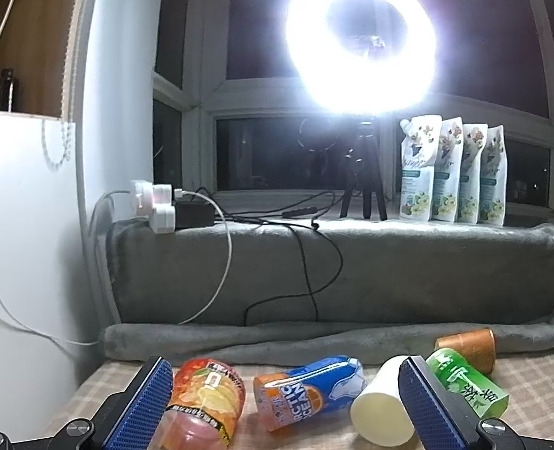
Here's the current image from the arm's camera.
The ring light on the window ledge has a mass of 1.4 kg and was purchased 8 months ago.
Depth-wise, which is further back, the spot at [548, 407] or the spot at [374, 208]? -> The spot at [374, 208].
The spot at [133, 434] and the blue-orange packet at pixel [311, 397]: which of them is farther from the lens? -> The blue-orange packet at pixel [311, 397].
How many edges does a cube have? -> Twelve edges
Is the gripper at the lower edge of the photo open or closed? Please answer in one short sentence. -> The gripper is open.
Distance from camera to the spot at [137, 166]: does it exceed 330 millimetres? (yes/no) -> Yes.
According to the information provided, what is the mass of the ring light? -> 1.4 kg
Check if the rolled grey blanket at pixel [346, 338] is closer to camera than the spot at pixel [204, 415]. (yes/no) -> No.
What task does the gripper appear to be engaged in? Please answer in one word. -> Grasping
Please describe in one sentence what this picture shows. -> An open gripper faces several containers lying on a checked surface, with a grey-covered window ledge behind them holding a lit ring light, cables and a row of pouches.
